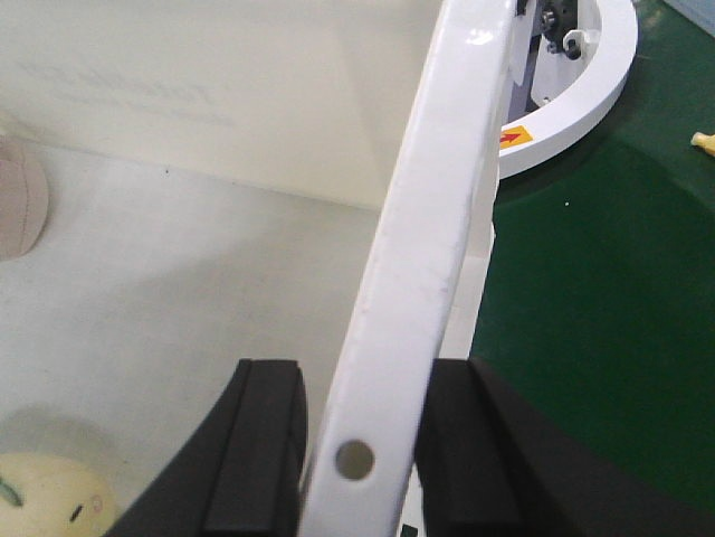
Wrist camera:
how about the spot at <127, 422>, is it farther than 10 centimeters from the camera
Yes
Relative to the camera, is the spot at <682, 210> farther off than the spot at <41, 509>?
Yes
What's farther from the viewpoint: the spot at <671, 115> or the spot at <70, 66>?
The spot at <671, 115>, it's more distant.
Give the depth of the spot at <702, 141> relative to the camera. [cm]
Maybe 56.8 centimeters.
